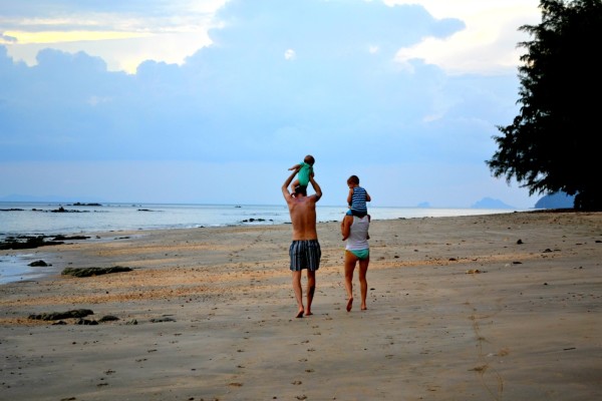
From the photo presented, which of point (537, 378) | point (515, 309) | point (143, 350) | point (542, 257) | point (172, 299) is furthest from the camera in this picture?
point (542, 257)

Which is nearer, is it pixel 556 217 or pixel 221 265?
pixel 221 265

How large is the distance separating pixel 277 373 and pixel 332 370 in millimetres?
525

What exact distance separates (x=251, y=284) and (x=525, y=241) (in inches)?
405

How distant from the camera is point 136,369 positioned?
7586 millimetres

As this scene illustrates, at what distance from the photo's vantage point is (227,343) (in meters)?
8.82

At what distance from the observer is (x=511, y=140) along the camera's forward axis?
4569 cm

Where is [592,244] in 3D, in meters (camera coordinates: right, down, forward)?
(7.75, 1.16, 20.14)

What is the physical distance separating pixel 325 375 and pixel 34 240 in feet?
115

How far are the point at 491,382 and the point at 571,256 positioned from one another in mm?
12055

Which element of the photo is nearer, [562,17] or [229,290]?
[229,290]

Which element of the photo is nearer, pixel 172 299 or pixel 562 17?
pixel 172 299

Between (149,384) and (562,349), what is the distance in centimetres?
394

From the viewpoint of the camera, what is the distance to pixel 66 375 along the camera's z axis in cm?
741

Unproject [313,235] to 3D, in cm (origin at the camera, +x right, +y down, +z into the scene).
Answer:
(19, 52, 1141)

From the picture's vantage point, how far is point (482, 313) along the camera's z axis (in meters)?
10.2

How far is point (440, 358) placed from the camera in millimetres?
7375

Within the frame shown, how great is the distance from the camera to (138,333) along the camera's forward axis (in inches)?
387

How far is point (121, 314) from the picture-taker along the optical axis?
40.3 feet

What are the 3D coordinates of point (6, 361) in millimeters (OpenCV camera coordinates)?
(-3192, 1745, 8211)

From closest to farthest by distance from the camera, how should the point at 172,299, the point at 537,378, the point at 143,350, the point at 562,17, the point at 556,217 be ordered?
the point at 537,378, the point at 143,350, the point at 172,299, the point at 556,217, the point at 562,17

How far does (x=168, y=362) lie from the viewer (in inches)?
309

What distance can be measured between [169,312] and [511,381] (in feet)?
23.2
